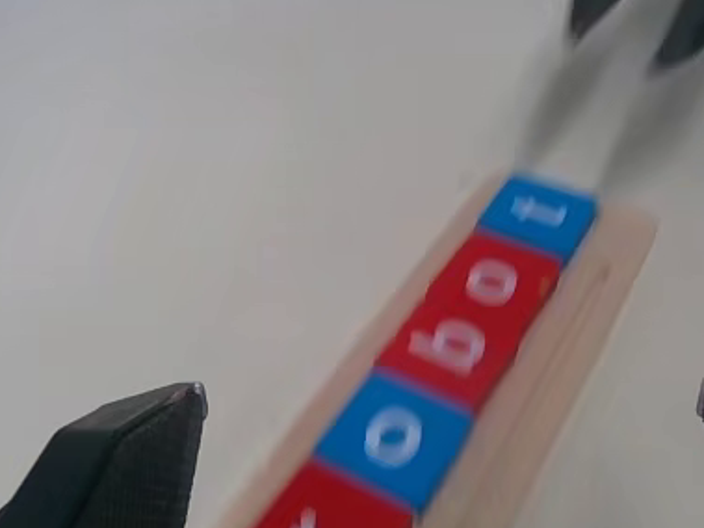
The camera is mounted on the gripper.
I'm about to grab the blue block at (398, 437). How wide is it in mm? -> A gripper closing on the blue block at (398, 437) needs an opening of about 30 millimetres.
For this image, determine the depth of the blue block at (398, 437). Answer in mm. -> The blue block at (398, 437) is at a depth of 182 millimetres.
